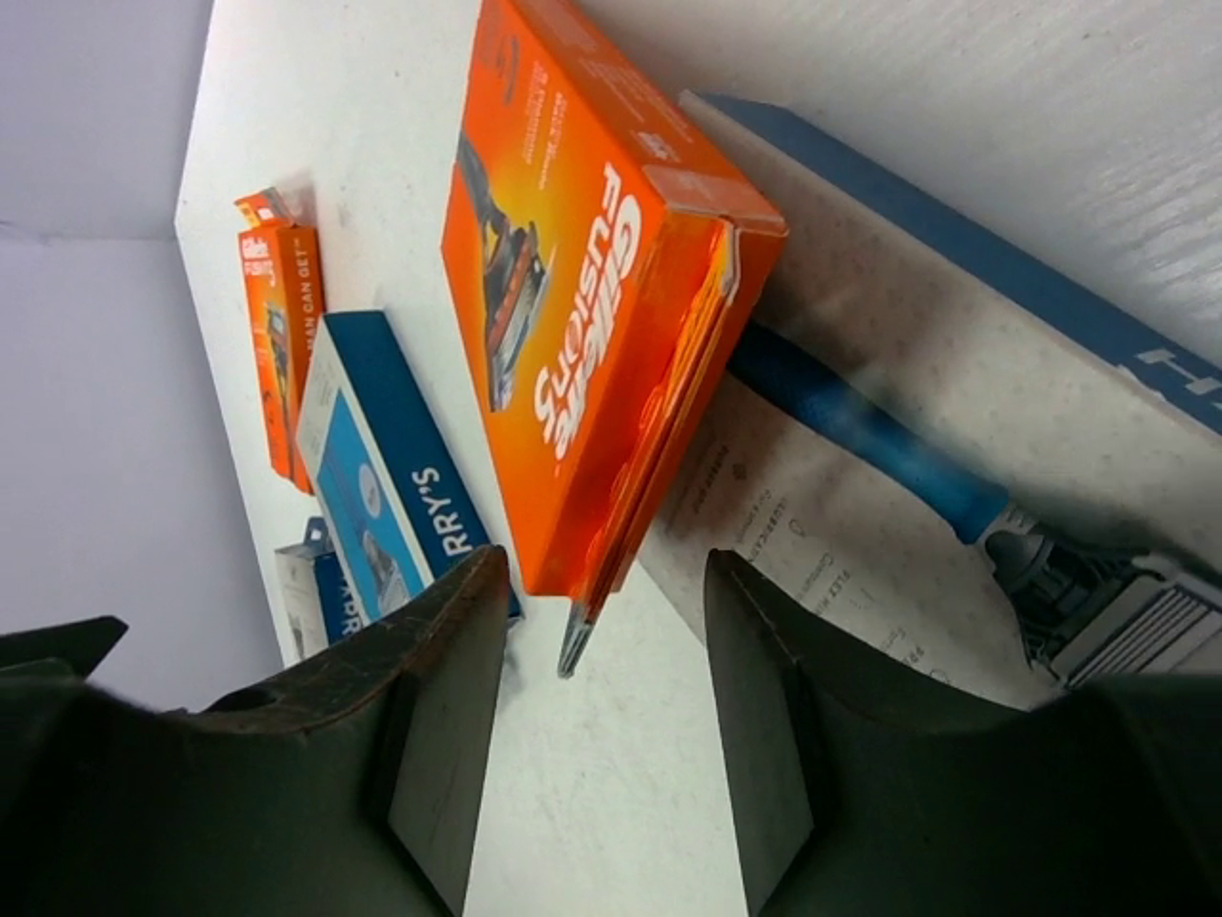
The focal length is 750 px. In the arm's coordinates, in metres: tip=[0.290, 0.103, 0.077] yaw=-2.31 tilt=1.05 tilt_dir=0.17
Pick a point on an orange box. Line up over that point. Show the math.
Orange box: at (608, 249)
Spot straight below the gripper: (625, 540)
Gap right in the image ≈ -0.007 m
Gap up in the image ≈ 0.058 m
Image right, in the arm's axes = (cos(yaw), sin(yaw)) = (cos(-2.31), sin(-2.31)) = (-0.674, -0.739)
Image up, in the arm's axes = (-sin(yaw), cos(yaw)) = (0.739, -0.674)
Move = gap right × image right + gap up × image up = -0.007 × (-0.674, -0.739) + 0.058 × (0.739, -0.674) = (0.048, -0.034) m
Target = tip + move = (0.290, 0.103) + (0.048, -0.034) = (0.338, 0.069) m
Length of the move = √(0.048² + (-0.034)²) = 0.059 m
Already lined up (within 0.02 m)? 0.059 ≥ 0.02, so no
